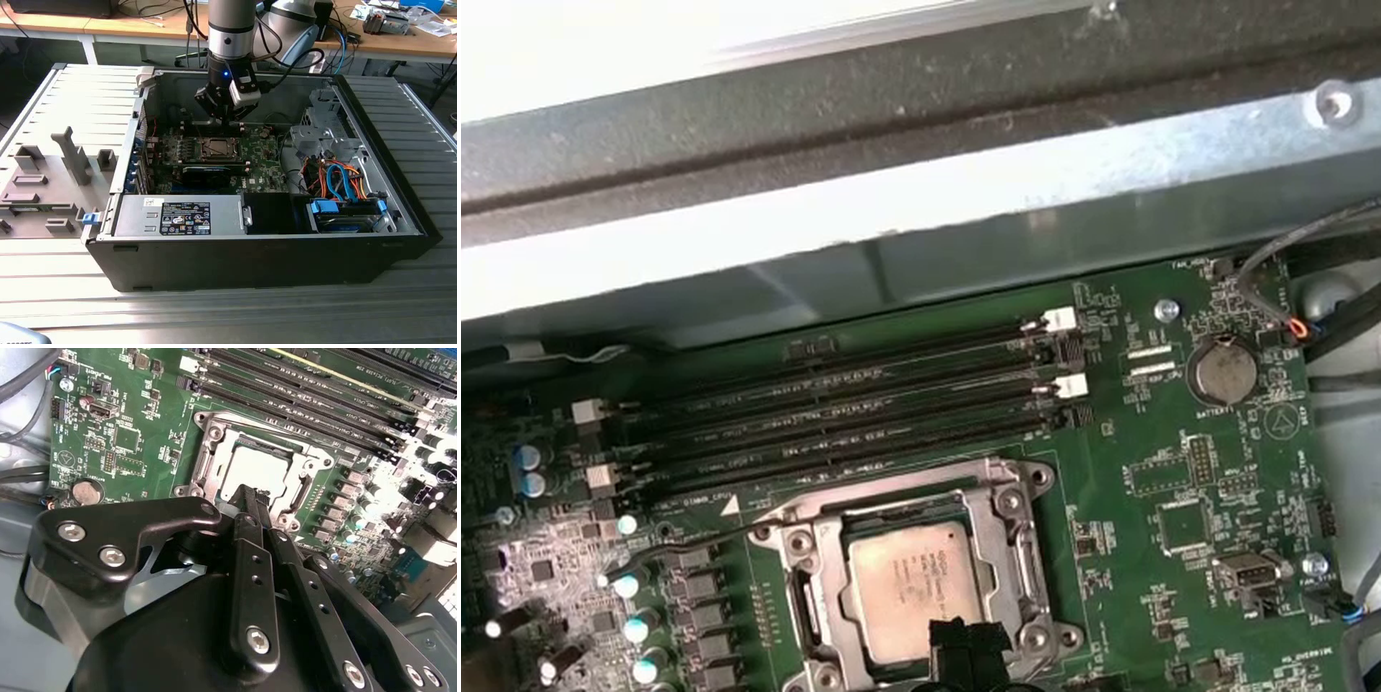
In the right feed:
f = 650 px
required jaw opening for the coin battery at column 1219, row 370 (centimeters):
2.3
